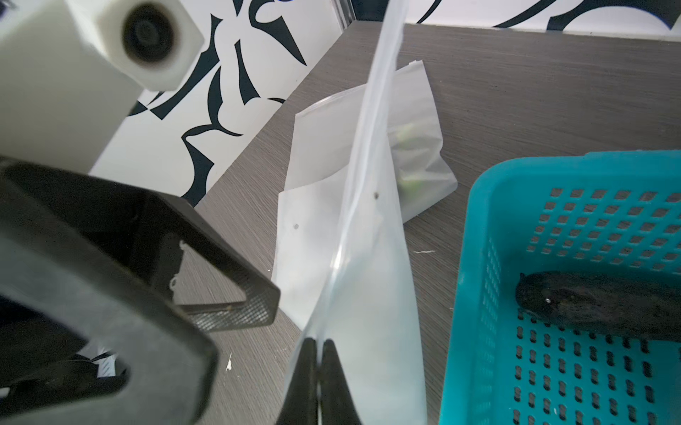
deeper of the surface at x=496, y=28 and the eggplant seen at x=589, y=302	The surface at x=496, y=28
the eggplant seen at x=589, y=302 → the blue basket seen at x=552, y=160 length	3.9 in
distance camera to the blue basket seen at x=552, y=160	6.3 in
